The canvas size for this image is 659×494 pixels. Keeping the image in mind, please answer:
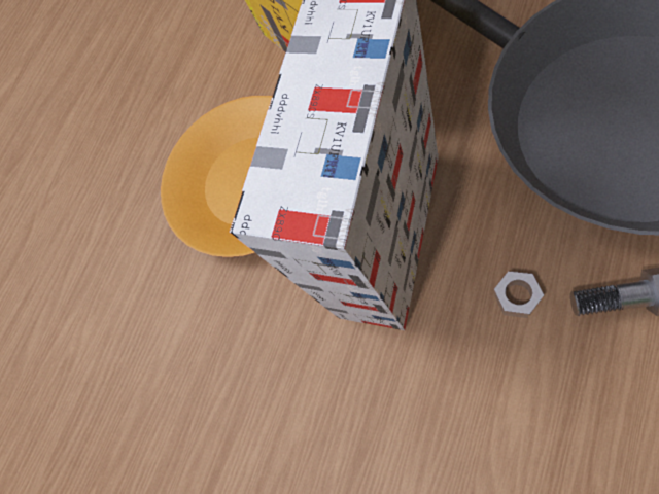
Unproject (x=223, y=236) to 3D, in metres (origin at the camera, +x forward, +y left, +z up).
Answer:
(0.475, 0.100, 0.010)

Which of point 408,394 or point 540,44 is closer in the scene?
point 408,394

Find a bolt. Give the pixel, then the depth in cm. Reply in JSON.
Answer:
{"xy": [647, 293], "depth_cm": 34.4}

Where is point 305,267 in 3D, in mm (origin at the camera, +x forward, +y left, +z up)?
(273, 13, -11)

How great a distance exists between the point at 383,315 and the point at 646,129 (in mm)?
279

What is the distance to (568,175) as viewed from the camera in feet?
1.345

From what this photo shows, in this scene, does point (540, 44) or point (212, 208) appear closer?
point (540, 44)

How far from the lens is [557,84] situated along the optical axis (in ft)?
1.447

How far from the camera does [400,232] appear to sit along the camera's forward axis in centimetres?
33.3

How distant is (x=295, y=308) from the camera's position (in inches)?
17.42

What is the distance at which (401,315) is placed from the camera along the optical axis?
0.381 meters

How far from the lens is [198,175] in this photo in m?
0.513

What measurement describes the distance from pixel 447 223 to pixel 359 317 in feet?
0.381

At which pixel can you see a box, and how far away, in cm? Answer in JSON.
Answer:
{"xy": [346, 161], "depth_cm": 23.5}

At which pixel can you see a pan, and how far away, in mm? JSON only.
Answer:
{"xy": [645, 108], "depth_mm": 411}

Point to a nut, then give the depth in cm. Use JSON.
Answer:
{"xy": [523, 282], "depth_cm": 38.3}

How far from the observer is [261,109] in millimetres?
508

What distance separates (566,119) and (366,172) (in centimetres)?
28.2

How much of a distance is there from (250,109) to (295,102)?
272 mm

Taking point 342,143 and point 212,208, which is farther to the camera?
point 212,208

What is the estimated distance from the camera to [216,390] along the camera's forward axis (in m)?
0.437
